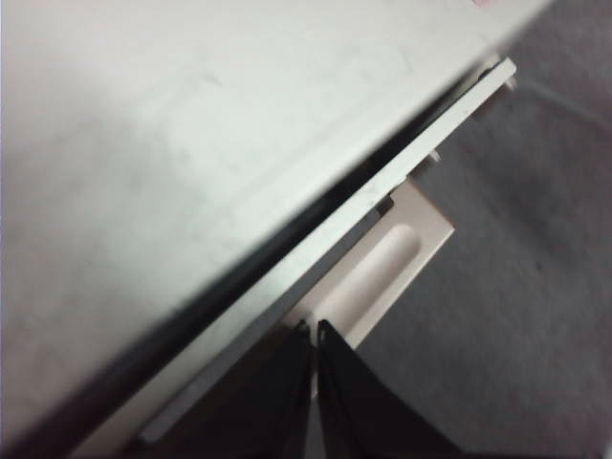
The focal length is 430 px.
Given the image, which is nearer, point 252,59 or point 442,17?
point 252,59

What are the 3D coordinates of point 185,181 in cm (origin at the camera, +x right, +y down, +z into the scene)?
(-3.5, -1.3, 11.7)

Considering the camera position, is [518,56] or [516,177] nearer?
[516,177]

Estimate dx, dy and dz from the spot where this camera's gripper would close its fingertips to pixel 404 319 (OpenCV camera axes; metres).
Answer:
(0.072, 0.042, 0.224)

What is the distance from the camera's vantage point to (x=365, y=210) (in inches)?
4.57

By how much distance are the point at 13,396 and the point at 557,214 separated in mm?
466

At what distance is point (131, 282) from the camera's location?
104mm

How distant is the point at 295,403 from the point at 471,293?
318 mm

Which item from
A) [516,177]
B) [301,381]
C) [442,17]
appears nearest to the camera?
[301,381]

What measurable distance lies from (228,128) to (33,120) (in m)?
0.049

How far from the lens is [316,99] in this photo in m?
0.141

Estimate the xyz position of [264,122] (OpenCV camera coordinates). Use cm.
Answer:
(-1.5, -3.3, 13.2)

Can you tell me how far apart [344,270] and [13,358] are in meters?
0.079

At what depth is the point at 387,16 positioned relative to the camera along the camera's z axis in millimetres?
166

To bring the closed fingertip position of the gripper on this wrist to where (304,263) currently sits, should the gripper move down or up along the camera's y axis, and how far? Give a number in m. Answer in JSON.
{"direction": "up", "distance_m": 0.021}

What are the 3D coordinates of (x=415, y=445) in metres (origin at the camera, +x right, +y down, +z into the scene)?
(0.016, 0.033, 0.067)

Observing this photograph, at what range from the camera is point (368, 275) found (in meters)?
0.120

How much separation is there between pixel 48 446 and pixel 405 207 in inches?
4.16

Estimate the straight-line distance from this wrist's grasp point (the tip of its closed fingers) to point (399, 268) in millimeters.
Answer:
30

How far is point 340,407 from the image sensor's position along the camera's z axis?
0.259ft

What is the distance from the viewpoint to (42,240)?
0.102m

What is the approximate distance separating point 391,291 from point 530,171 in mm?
394

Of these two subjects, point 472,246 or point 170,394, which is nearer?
point 170,394

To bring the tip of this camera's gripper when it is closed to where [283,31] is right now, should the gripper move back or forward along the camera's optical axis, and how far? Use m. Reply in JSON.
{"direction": "forward", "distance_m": 0.025}

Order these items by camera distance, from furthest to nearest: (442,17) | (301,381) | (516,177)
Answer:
1. (516,177)
2. (442,17)
3. (301,381)

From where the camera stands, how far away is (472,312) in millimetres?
367

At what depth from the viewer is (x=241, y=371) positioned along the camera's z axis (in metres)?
0.104
